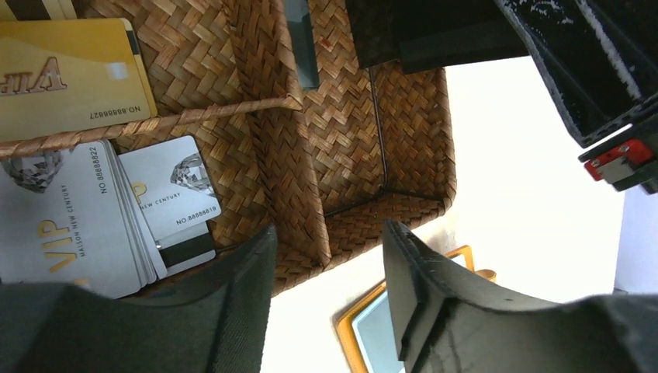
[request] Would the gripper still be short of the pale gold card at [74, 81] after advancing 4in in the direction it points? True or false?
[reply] false
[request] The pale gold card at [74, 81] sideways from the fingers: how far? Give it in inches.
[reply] Roughly 5.4in left for the pale gold card at [74, 81].
